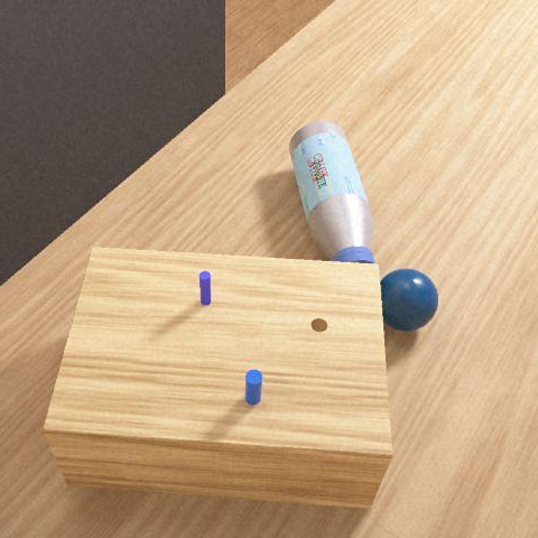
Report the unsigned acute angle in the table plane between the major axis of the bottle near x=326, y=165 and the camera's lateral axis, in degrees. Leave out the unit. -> 81
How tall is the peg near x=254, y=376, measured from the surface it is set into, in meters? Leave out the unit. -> 0.022
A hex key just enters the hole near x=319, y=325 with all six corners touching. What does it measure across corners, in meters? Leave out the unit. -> 0.010
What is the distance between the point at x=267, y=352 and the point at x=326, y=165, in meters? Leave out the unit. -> 0.191
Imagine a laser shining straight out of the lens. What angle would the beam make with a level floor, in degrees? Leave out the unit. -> 51
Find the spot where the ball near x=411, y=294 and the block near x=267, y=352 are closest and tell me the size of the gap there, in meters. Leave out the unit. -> 0.009
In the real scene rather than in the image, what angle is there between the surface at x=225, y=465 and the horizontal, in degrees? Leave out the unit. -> 90
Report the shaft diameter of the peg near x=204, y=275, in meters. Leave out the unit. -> 0.006
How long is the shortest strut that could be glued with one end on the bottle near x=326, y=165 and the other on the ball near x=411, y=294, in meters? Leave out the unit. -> 0.007
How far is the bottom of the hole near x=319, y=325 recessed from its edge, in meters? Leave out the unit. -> 0.008
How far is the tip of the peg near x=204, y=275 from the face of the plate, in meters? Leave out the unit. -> 0.024
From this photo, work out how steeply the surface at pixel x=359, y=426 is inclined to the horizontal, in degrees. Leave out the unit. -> 0
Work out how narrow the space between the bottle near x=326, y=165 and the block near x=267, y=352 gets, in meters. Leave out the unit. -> 0.028
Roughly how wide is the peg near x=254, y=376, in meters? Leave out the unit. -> 0.009
